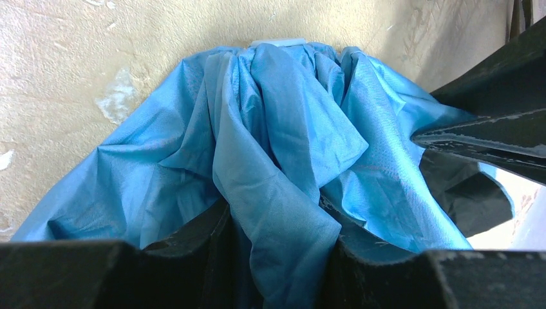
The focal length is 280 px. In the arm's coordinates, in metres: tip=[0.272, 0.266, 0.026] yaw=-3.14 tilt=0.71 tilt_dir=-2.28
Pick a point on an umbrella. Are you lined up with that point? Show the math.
Umbrella: pixel (290, 115)
Going straight down, the gripper lands at: (257, 193)
Gap right in the image ≈ -0.008 m, after correcting for the viewing angle (in raw pixels, the point is right of the landing spot)
Gap up in the image ≈ 0.053 m
Image right, in the arm's axes = (cos(yaw), sin(yaw)) = (cos(-3.14), sin(-3.14)) = (-1.000, -0.002)
Image up, in the arm's axes = (-sin(yaw), cos(yaw)) = (0.002, -1.000)
Move = gap right × image right + gap up × image up = -0.008 × (-1.000, -0.002) + 0.053 × (0.002, -1.000) = (0.008, -0.053) m
Target = tip + move = (0.272, 0.266) + (0.008, -0.053) = (0.280, 0.213) m
Distance to move = √(0.008² + (-0.053)²) = 0.054 m
Lined up (within 0.02 m)? 0.054 ≥ 0.02, so no
